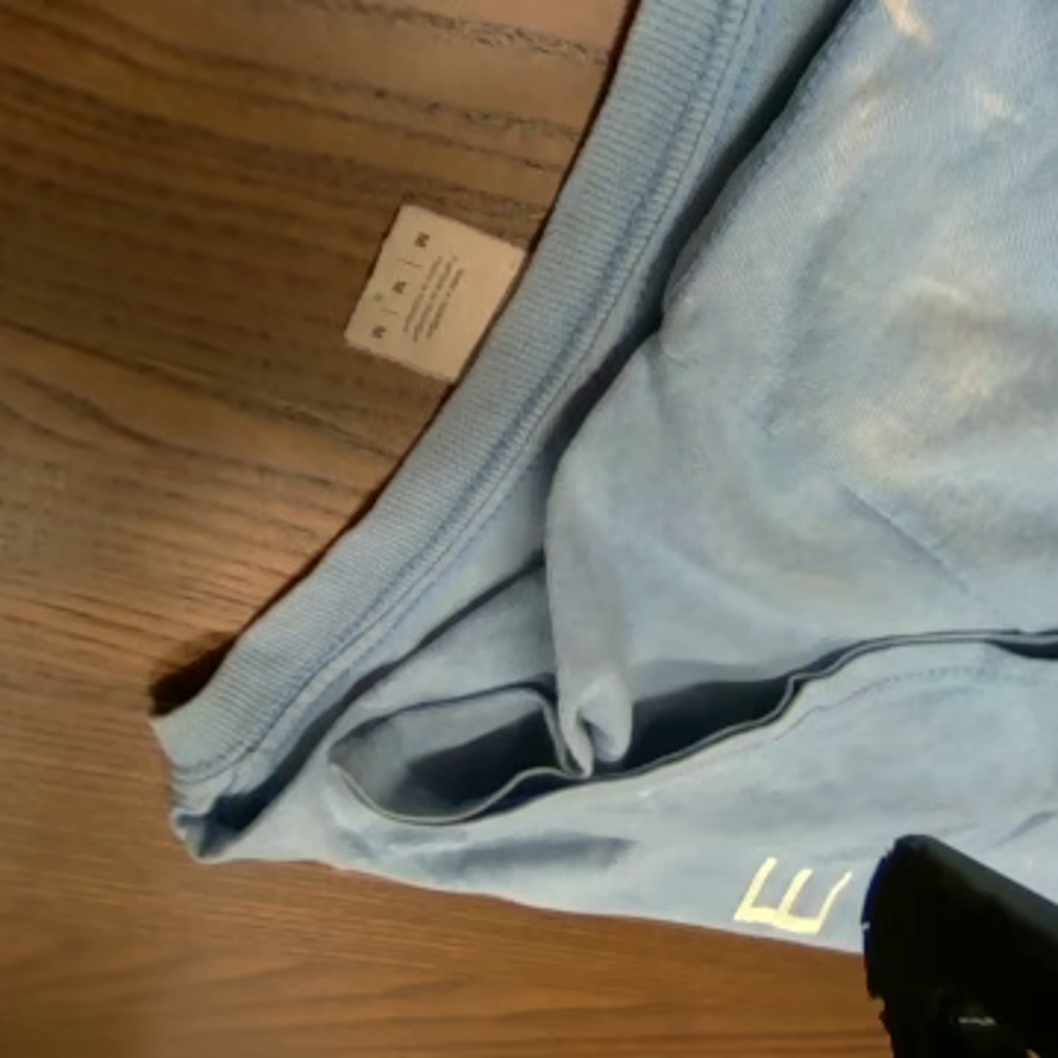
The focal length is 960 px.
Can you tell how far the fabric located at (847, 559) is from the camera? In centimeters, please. The fabric located at (847, 559) sits about 20cm away.
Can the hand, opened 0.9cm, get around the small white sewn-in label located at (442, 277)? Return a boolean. false
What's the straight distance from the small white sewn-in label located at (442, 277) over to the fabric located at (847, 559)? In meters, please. ~0.10m
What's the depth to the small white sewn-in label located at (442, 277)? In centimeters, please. Roughly 16cm.
